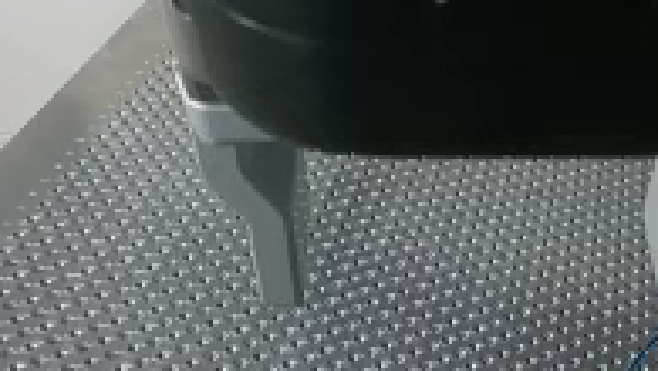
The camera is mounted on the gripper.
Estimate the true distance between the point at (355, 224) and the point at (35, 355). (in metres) Around 0.266 m
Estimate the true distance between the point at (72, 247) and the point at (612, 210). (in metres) Around 0.443 m
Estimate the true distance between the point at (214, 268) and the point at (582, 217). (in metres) Around 0.314 m
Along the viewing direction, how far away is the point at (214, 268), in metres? Around 0.760 m
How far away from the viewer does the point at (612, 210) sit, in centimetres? Around 86.6 cm
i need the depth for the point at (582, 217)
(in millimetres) Around 853 mm
